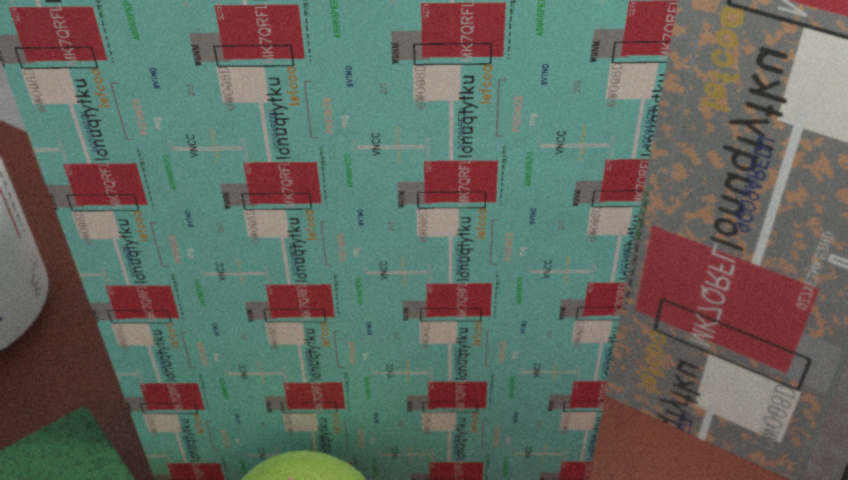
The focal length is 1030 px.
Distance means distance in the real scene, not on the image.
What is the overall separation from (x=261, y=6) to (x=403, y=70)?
4.3 centimetres

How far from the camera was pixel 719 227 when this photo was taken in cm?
57.4

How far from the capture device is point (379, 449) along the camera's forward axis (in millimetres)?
421

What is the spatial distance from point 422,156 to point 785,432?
0.436m

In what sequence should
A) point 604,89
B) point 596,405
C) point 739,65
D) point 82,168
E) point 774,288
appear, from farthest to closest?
point 774,288, point 739,65, point 596,405, point 82,168, point 604,89

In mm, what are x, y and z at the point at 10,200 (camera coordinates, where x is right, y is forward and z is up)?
(-189, 470, 18)

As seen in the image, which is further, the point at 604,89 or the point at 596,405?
the point at 596,405

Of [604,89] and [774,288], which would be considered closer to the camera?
[604,89]

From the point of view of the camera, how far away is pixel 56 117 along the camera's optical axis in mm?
299

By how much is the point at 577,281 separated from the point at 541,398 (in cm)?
6.7

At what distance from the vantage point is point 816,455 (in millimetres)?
271

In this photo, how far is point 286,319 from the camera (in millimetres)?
363

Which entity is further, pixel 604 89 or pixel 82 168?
pixel 82 168

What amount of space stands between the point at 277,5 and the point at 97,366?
27.3cm

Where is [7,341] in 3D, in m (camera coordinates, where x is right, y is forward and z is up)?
(-0.198, 0.488, -0.048)

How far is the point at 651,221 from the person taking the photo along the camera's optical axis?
1.964 feet

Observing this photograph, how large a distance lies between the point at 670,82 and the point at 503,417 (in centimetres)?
22.0

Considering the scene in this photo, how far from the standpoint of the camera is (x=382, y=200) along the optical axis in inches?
12.69

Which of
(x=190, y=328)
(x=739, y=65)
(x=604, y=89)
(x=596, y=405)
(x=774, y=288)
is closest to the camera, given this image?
(x=604, y=89)

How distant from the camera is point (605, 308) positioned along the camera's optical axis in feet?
1.175

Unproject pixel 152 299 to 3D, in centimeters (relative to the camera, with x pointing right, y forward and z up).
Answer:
(-9.4, 35.6, -2.1)

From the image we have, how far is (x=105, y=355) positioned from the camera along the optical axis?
0.492 meters

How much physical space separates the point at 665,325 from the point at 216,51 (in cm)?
43.4
